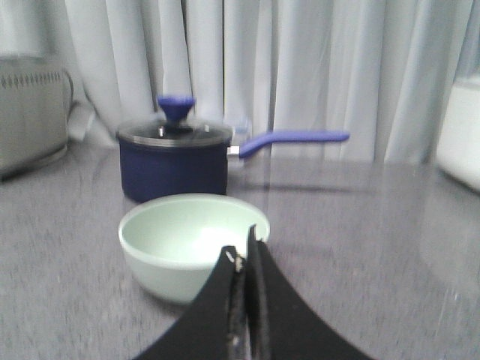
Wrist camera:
### How far forward along the gripper's pointing direction does the green bowl at pixel (174, 235) sit relative to the gripper's fingertips?
around 242 mm

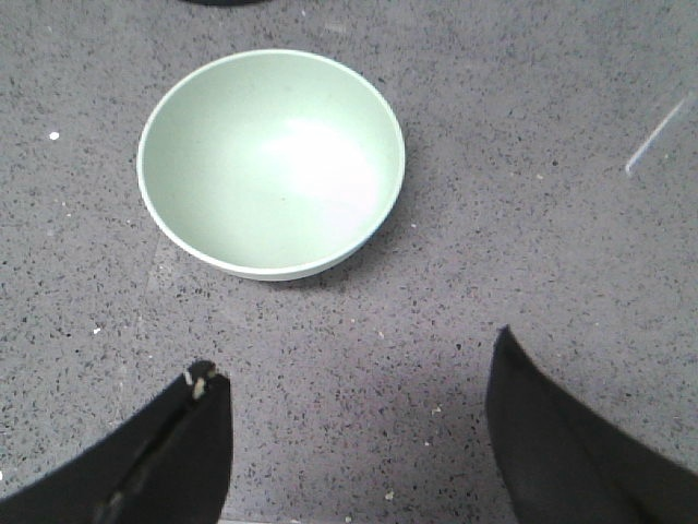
### How far forward along the gripper's pointing direction does the green bowl at pixel (273, 152) sit relative to the gripper's fingertips?
around 235 mm

